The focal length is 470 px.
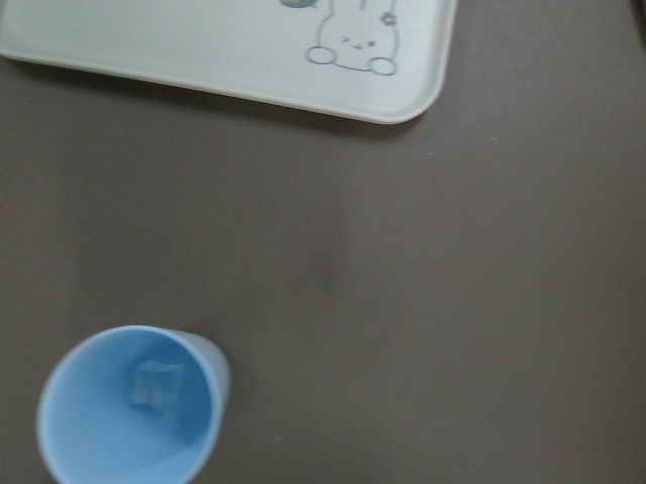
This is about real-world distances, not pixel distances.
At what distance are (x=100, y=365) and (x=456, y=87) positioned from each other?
10.53 inches

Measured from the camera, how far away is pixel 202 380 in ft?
0.901

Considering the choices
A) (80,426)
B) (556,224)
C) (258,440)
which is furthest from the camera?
(556,224)

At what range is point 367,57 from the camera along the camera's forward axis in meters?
0.307

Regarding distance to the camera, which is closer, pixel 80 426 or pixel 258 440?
pixel 80 426

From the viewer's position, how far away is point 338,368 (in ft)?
0.931

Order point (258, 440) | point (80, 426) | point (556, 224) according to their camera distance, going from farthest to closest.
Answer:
point (556, 224) > point (258, 440) > point (80, 426)

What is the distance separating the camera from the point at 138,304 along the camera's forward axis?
285 mm

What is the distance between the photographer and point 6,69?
0.301m

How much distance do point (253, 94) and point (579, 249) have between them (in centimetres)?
23.0

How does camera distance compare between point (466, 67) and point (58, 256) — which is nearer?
point (58, 256)

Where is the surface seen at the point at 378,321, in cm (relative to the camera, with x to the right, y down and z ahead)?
(3.3, 5.0, 28.8)

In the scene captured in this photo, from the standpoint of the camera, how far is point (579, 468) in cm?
28.2

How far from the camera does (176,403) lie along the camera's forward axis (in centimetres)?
27.2

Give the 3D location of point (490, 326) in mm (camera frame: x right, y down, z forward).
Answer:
(103, 53, 290)

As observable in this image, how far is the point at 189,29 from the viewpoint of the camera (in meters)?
0.306

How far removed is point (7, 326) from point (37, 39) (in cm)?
18.4

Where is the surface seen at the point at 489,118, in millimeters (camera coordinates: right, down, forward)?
(108, -80, 306)

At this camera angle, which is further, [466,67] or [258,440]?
[466,67]

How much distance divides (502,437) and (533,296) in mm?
88

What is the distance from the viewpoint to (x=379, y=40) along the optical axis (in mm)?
309

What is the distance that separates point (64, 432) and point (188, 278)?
0.106m

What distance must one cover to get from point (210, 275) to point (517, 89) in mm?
234
